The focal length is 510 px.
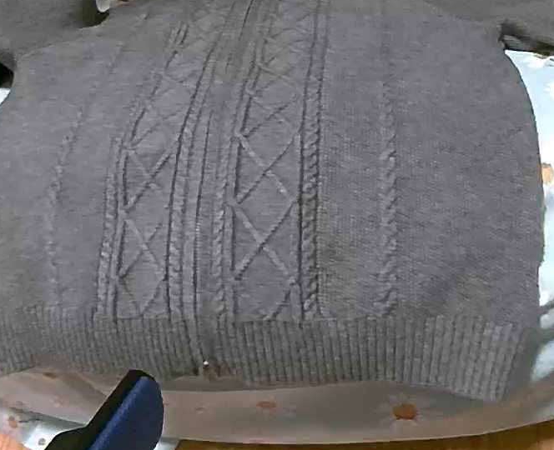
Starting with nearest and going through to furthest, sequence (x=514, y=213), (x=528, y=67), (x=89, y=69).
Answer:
(x=514, y=213)
(x=528, y=67)
(x=89, y=69)

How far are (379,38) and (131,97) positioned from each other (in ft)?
0.843

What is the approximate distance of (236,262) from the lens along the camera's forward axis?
1.302ft

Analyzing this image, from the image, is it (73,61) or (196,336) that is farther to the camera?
(73,61)

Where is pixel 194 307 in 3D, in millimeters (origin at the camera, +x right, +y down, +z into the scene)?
(-66, 64, 398)

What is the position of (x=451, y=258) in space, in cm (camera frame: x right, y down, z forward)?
(13.0, 2.5, 36.9)

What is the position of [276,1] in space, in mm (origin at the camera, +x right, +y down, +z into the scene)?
(-10, -279, 604)

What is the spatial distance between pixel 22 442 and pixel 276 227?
680 millimetres

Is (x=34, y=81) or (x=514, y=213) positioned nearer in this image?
(x=514, y=213)

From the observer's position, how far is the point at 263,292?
39.0 cm

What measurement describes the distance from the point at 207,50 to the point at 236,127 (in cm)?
15.2

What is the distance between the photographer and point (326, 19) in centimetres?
54.5

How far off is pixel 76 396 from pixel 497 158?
54.9 cm

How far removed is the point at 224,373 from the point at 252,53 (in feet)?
1.042

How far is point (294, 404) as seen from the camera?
528 millimetres

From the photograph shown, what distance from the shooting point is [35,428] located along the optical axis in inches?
30.14

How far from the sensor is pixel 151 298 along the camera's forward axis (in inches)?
16.00

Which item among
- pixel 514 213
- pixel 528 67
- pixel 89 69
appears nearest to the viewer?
pixel 514 213

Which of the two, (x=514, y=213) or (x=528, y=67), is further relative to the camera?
(x=528, y=67)

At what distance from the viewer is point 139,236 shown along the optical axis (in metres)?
0.420

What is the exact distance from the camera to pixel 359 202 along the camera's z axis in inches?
15.45

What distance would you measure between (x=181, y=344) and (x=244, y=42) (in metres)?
0.323

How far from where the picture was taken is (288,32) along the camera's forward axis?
21.15 inches
